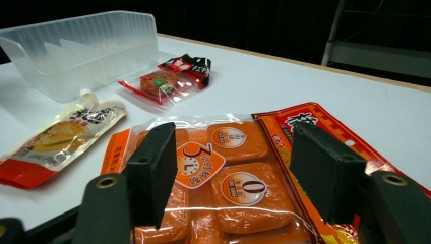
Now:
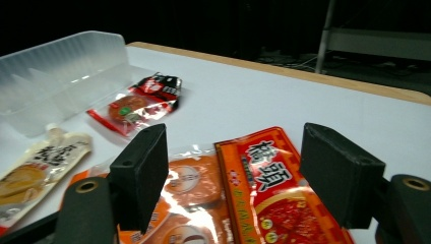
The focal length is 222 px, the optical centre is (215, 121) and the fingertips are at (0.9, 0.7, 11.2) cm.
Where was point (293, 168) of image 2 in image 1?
[336, 132]
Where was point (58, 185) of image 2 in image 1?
[99, 140]
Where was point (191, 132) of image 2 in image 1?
[227, 104]
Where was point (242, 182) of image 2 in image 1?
[286, 145]
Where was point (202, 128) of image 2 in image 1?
[237, 102]
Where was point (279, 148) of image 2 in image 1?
[318, 118]
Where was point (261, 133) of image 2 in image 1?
[298, 107]
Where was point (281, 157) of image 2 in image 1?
[321, 124]
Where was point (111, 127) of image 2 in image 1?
[146, 96]
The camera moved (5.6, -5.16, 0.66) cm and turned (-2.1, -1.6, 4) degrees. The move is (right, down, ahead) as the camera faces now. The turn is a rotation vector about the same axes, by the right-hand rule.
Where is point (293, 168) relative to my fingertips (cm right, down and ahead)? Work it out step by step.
Match in image 1: (336, 132)
Lens distortion: small
Corrected for the turn = (336, 132) rotated by (2.1, 1.6, -4) degrees = (344, 115)
Disparity in y = 115 - 168 = -53 px
Pixels from centre = 115 - 121 = -6 px
Depth = (focal length * move down - pixels from centre * move ahead) / disparity = (222 * (-5.16) - (-6) * 0.66) / (-53) = (-1145.52 - (-3.96)) / (-53) = -1141.56 / (-53) = 21.5 cm
Right of the camera = (x - centre x) * depth / focal length = (293 - 215) * 21.5 / 222 = 7.6 cm
Down from the camera = (y - centre y) * depth / focal length = (168 - 121) * 21.5 / 222 = 4.6 cm
From the fingertips = (right, down, depth) - fingertips = (7.6, 4.6, 21.5) - (0.9, 0.7, 11.2) = (6.7, 3.9, 10.3) cm
Would the fingertips close on that exact spot? no
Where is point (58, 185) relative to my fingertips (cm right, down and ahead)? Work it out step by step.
Match in image 1: (99, 140)
Lens distortion: small
Corrected for the turn = (99, 140) rotated by (2.1, 1.6, -4) degrees = (108, 139)
Disparity in x = 108 - 58 = 50 px
Pixels from centre = 108 - 215 = -107 px
Depth = (focal length * move right - pixels from centre * move ahead) / disparity = (222 * 5.6 - (-107) * 0.66) / 50 = (1243.2 - (-70.62)) / 50 = 1313.82 / 50 = 26.3 cm
Right of the camera ≈ -18.8 cm
Down from the camera ≈ 7.6 cm
From the fingertips = (right, down, depth) - fingertips = (-18.8, 7.6, 26.3) - (0.9, 0.7, 11.2) = (-19.7, 6.9, 15.1) cm
Would the fingertips close on that exact spot? no
